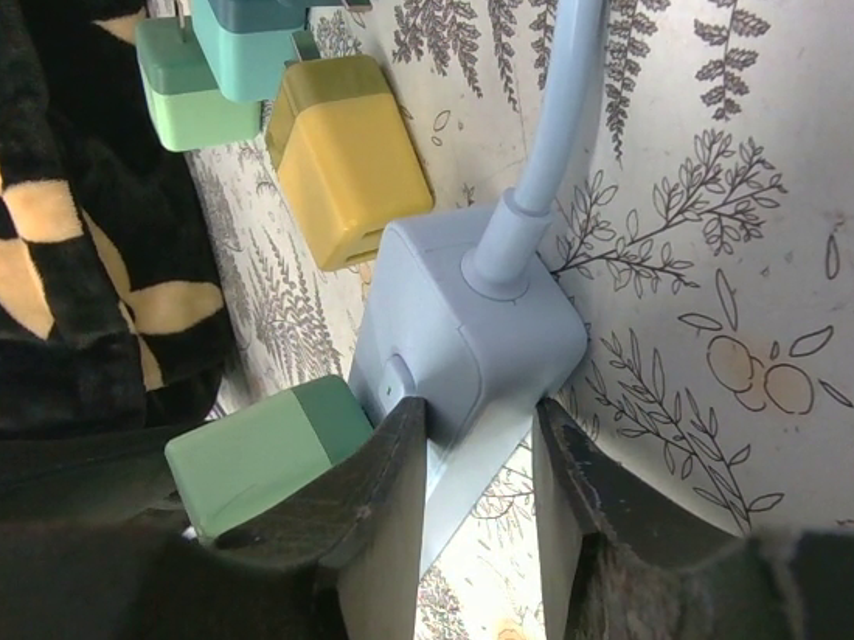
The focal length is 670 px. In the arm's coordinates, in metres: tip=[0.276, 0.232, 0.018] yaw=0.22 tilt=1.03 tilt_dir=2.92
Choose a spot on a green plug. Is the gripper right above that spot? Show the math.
Green plug: pixel (244, 460)
Spot straight below the gripper: (542, 386)
Gap right in the picture ≈ -0.028 m
Gap up in the picture ≈ -0.012 m
Picture right, in the arm's axes = (cos(yaw), sin(yaw)) = (cos(0.22), sin(0.22)) = (0.976, 0.218)
Picture up, in the arm's axes = (-sin(yaw), cos(yaw)) = (-0.218, 0.976)
Move = gap right · picture right + gap up · picture up = -0.028 · (0.976, 0.218) + (-0.012) · (-0.218, 0.976) = (-0.025, -0.018) m
New position = tip + move = (0.276, 0.232) + (-0.025, -0.018) = (0.251, 0.214) m
Length of the move = √((-0.025)² + (-0.018)²) = 0.031 m
Lined up (within 0.02 m)? 0.031 ≥ 0.02, so no
